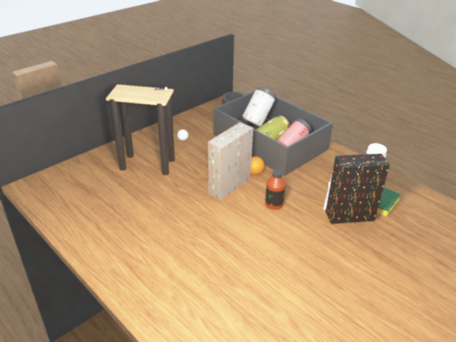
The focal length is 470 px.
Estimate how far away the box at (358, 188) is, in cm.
138.3
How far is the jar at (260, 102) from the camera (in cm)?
177.3
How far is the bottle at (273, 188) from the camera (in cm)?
151.4
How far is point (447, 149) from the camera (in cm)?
348.7
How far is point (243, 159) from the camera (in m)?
1.56
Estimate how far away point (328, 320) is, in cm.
117.5
